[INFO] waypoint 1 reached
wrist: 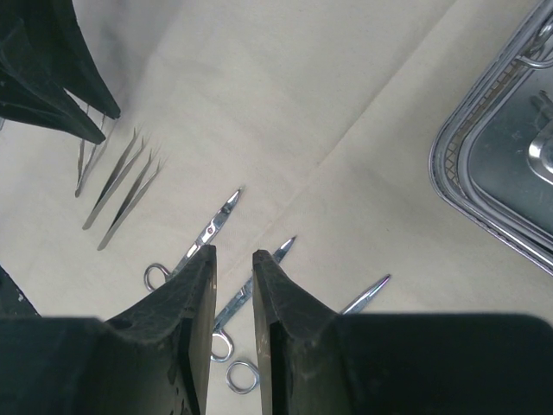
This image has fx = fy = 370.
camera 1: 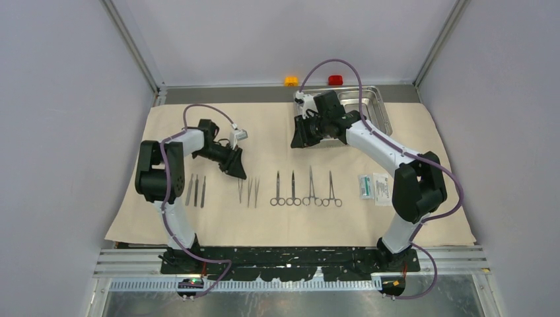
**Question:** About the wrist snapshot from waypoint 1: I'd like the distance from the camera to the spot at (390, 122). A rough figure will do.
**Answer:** 25 centimeters

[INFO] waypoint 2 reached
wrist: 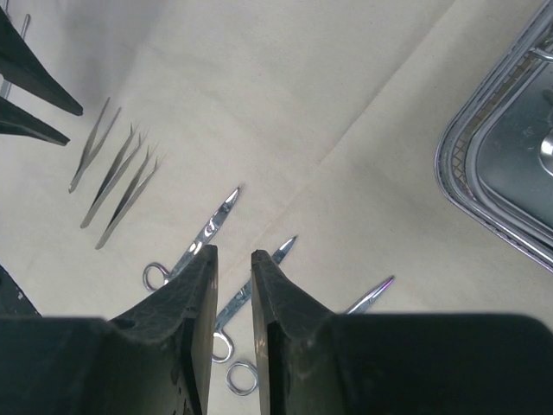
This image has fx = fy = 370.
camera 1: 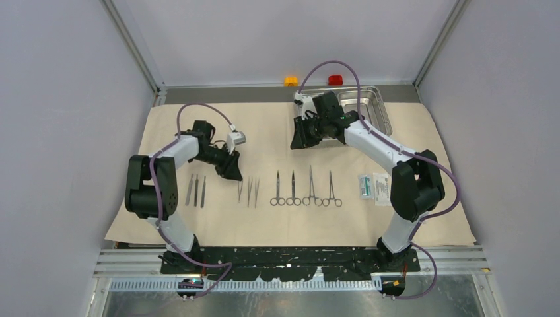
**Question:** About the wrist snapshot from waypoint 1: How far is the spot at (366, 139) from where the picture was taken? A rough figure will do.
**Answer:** 25 centimeters

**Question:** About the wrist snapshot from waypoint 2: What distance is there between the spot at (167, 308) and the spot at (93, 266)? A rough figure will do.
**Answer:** 31 centimeters

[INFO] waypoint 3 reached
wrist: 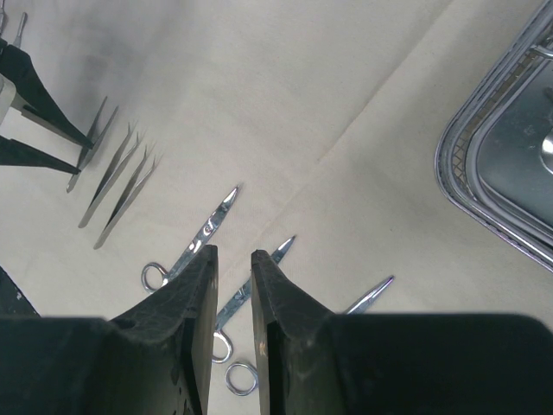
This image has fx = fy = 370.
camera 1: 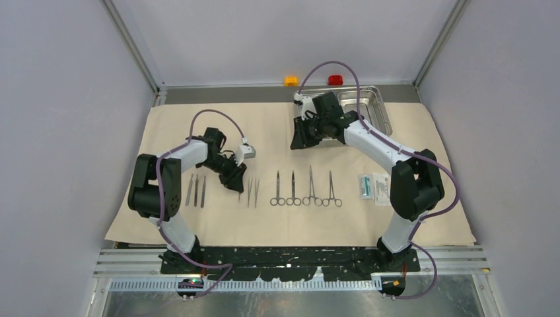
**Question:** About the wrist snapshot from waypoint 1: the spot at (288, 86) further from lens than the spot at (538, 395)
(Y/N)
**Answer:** Y

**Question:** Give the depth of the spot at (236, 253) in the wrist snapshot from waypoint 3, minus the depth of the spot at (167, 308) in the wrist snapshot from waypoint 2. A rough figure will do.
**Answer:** 20 centimeters

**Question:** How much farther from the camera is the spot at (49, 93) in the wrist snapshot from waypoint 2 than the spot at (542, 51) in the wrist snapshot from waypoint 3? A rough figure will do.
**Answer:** 10 centimeters

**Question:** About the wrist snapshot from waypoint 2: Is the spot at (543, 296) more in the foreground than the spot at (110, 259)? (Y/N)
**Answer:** Y

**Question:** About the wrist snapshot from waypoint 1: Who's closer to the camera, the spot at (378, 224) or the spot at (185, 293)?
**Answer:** the spot at (185, 293)

